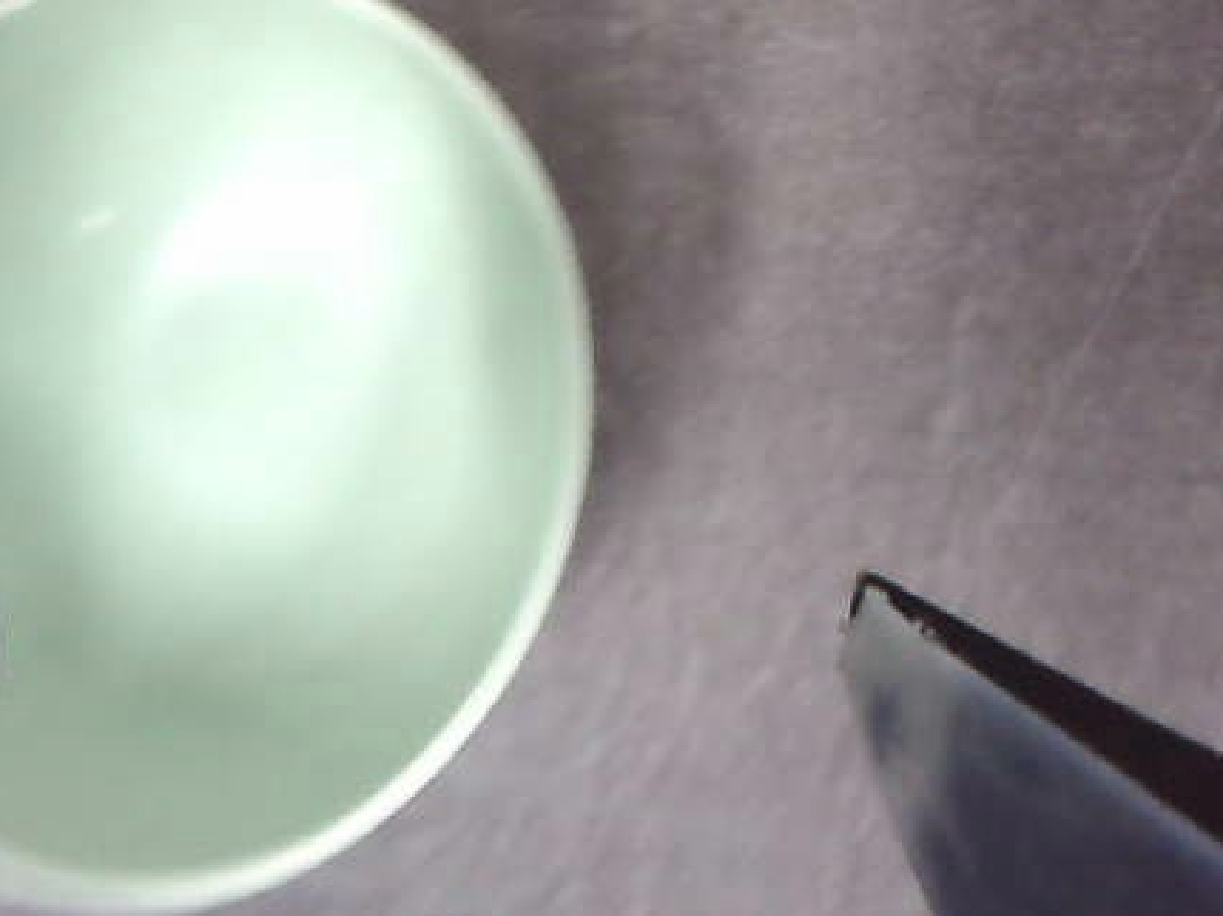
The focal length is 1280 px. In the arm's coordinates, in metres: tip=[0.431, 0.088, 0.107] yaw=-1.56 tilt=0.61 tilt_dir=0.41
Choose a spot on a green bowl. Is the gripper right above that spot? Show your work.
Green bowl: pixel (163, 314)
Going straight down, the gripper lands at: (501, 606)
Error right in the picture: about -0.074 m
Error up in the picture: about 0.055 m
Picture right, in the arm's axes = (cos(yaw), sin(yaw)) = (cos(-1.56), sin(-1.56)) = (0.011, -1.000)
Picture up, in the arm's axes = (-sin(yaw), cos(yaw)) = (1.000, 0.011)
Move = error right * picture right + error up * picture up = -0.074 * (0.011, -1.000) + 0.055 * (1.000, 0.011) = (0.054, 0.075) m
Target = tip + move = (0.431, 0.088) + (0.054, 0.075) = (0.485, 0.163) m
Length of the move = sqrt(0.054^2 + 0.075^2) = 0.092 m
Lined up (within 0.02 m)? 0.092 >= 0.02, so no
